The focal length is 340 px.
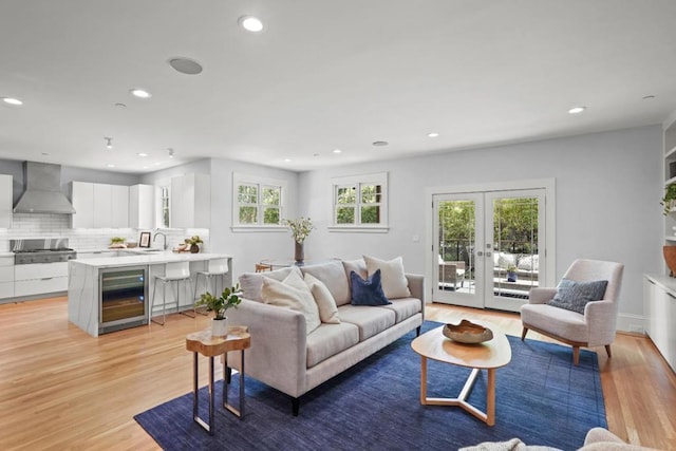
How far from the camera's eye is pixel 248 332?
261 cm

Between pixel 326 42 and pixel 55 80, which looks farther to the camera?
pixel 55 80

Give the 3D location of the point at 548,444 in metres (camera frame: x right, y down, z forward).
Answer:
(1.32, 1.37, 2.15)

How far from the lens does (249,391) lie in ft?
9.15

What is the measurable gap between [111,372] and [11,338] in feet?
6.85

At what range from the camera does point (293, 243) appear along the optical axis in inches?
309

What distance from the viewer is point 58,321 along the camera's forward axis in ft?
15.9

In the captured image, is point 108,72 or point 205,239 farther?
point 205,239

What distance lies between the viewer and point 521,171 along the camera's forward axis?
516cm

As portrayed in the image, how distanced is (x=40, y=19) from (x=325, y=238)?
5780mm

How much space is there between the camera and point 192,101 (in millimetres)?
3506

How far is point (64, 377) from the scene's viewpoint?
3.06 m

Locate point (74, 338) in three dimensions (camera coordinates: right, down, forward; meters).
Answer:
(-3.15, 1.35, 4.11)

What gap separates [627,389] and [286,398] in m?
2.83

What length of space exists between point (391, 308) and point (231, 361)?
1687 millimetres

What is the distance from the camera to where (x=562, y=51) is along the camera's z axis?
249 cm

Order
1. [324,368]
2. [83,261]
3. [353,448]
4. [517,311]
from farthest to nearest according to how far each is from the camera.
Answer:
[517,311] → [83,261] → [324,368] → [353,448]

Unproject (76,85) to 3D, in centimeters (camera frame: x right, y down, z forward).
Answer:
(-233, -125, 306)

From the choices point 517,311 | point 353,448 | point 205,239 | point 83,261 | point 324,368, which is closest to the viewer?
point 353,448

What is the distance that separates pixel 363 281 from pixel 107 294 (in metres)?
3.20

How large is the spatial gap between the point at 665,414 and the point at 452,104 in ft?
10.1

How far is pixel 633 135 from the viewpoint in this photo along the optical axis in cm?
437
